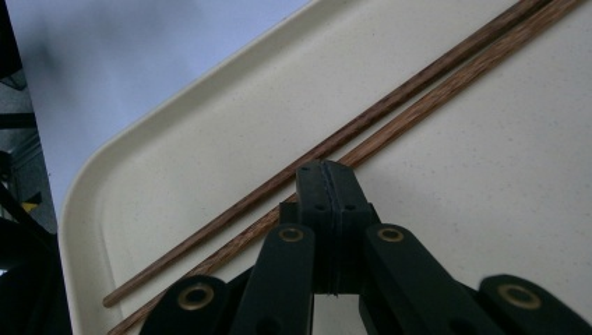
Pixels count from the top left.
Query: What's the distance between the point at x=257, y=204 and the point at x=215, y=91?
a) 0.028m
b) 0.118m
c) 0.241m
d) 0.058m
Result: d
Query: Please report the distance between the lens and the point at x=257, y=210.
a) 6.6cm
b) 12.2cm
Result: b
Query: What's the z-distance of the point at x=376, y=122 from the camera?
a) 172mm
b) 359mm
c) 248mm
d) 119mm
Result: d
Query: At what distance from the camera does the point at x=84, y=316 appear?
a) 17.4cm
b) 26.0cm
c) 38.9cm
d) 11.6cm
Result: d
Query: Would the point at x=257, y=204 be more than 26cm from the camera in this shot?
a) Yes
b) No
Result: b
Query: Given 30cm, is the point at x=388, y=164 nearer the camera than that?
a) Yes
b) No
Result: a
